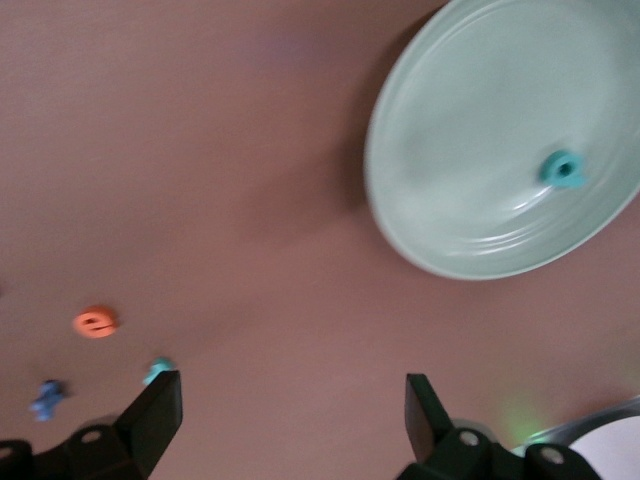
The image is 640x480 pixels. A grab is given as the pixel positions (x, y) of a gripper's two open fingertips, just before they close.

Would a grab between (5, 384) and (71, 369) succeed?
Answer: No

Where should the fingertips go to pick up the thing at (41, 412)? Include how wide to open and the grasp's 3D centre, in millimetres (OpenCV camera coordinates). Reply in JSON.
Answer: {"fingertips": [[33, 395], [70, 392]], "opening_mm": 30, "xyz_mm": [-233, 131, 330]}

